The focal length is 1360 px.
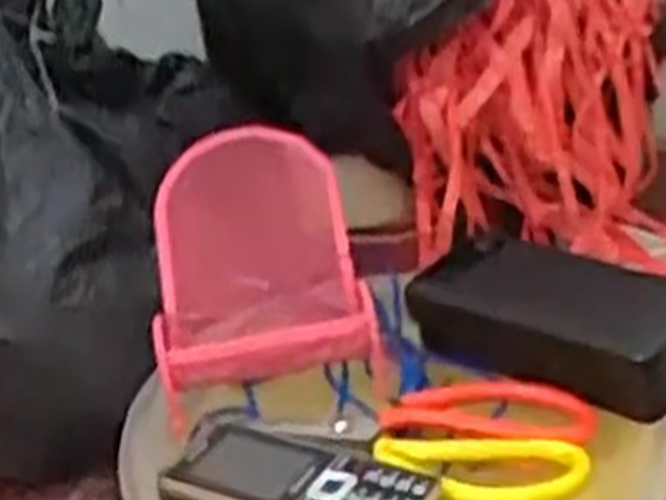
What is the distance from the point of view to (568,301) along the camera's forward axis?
2.147ft

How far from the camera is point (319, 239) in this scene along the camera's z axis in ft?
2.547

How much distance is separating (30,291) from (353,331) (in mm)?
199

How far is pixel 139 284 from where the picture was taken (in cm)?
80.9

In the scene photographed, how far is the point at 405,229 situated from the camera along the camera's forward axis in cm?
92.6

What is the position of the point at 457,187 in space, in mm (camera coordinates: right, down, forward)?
(82, -41, 889)

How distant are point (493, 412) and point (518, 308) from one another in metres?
0.053

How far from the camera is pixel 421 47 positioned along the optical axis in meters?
0.849

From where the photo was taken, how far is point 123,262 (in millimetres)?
808

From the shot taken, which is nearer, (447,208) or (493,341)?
(493,341)

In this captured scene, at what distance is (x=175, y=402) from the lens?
69.4 centimetres

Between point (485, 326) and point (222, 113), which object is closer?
point (485, 326)

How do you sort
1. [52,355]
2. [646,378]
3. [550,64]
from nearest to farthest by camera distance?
[646,378], [52,355], [550,64]

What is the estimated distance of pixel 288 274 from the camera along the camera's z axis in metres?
0.790

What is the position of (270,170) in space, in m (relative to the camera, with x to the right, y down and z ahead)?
(-0.034, -0.044, 0.757)

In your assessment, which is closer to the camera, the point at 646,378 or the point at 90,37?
the point at 646,378

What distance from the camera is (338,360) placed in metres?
0.731

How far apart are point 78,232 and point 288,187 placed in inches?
4.98

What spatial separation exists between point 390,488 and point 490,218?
1.101ft

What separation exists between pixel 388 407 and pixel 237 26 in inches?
16.21

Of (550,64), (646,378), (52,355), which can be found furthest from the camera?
(550,64)

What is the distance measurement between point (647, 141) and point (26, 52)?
444mm

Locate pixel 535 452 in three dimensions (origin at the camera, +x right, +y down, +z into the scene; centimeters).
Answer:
(9.6, 9.6, 64.4)
